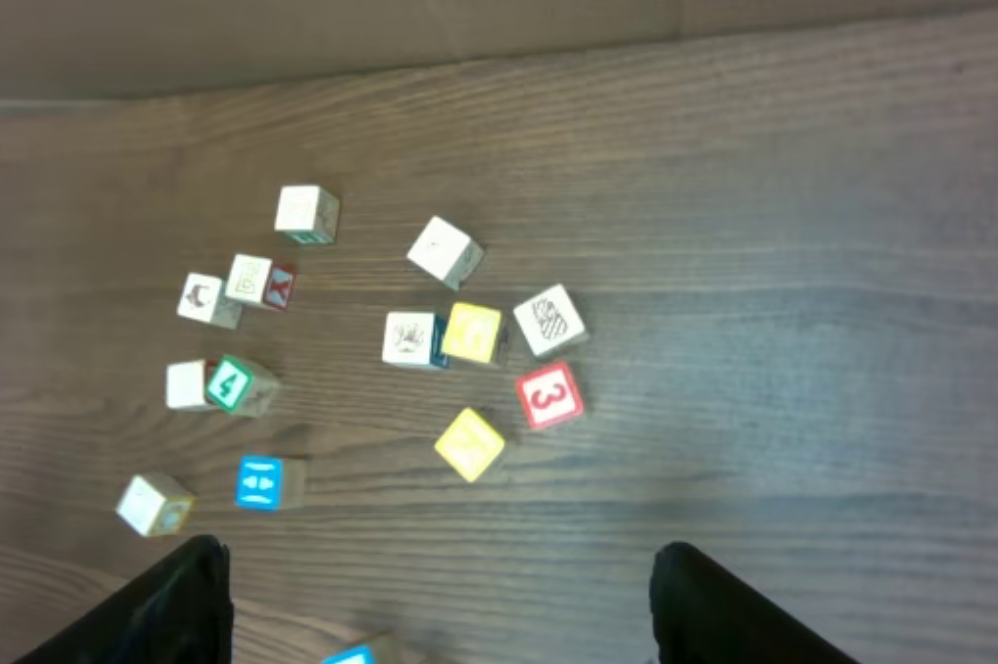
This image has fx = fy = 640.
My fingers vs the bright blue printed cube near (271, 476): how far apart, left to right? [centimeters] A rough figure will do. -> My estimate is 11 cm to the left.
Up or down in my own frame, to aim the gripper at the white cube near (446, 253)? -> To aim directly at the white cube near (446, 253), the end effector must shift, in its own frame, down.
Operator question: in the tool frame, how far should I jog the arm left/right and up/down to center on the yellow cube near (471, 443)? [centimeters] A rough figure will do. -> You'd move 1 cm to the right and 13 cm down.
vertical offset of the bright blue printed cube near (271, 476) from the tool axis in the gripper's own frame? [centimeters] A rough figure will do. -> It's 17 cm down.
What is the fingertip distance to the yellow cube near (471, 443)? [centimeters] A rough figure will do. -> 25 cm from the fingertips.
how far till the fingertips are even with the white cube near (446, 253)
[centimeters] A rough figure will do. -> 29 cm in the pointing direction.
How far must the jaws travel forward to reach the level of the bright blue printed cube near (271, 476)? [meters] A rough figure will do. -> About 0.25 m, forward only.
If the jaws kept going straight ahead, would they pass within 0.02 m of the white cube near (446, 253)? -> No
